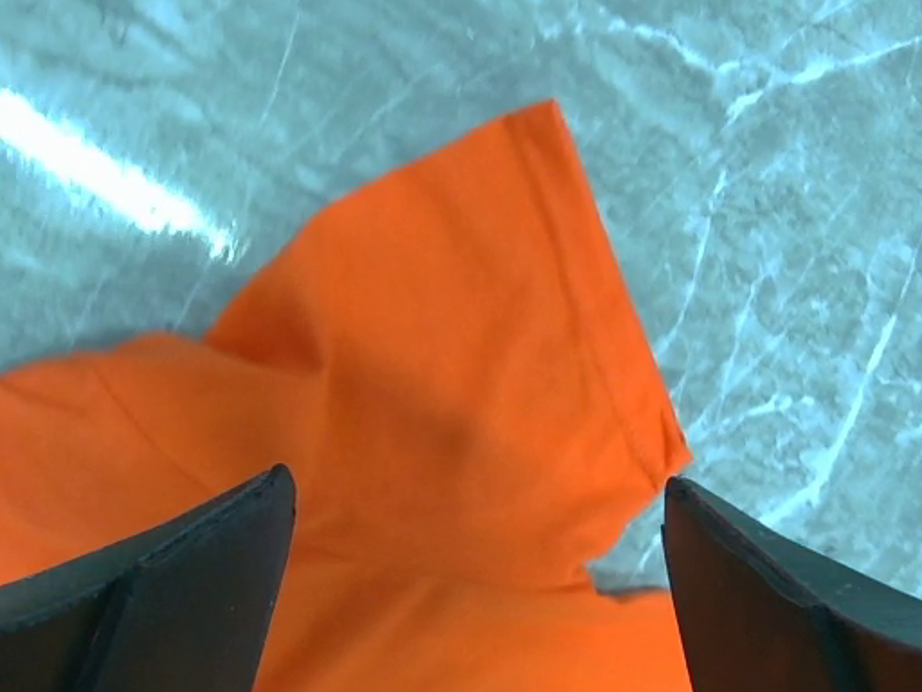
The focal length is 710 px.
- How far ahead of the fingertips, along the approach axis, is the orange cloth located at <440, 357>?
- 0.088 meters
